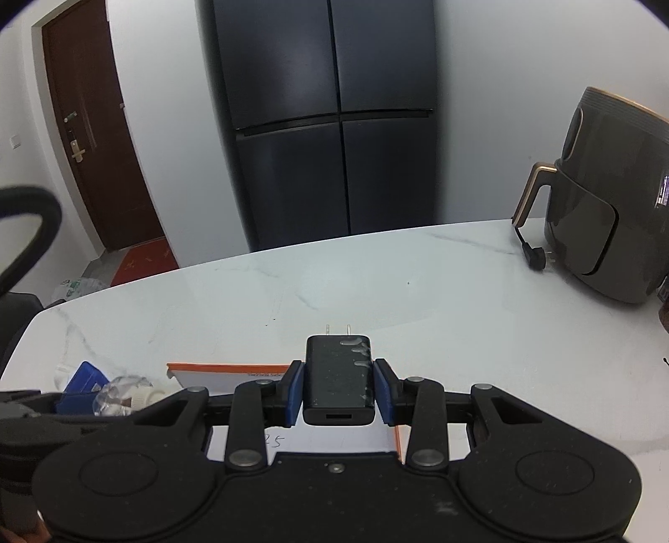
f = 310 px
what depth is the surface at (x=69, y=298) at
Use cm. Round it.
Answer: Around 134 cm.
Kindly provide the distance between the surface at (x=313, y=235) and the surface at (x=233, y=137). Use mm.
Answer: Around 556 mm.
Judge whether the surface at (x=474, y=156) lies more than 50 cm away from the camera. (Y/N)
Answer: Y.
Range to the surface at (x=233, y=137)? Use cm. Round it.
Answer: Around 106 cm.
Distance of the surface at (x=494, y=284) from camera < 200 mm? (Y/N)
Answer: N.
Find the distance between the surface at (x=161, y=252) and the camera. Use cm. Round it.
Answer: Around 195 cm.
